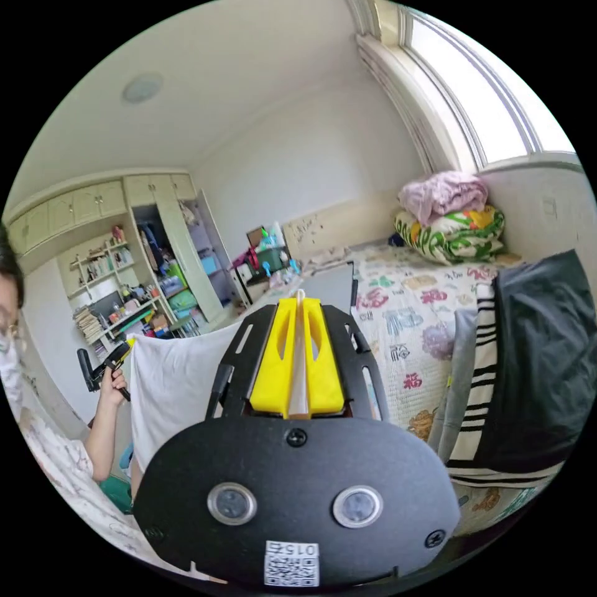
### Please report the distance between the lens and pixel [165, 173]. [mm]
2289 mm

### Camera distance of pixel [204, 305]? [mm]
3063 mm

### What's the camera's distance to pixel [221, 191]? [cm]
281.6 cm

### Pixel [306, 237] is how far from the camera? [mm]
2609 mm

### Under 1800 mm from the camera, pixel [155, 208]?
no

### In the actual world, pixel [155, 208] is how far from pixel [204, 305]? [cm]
207.9 cm

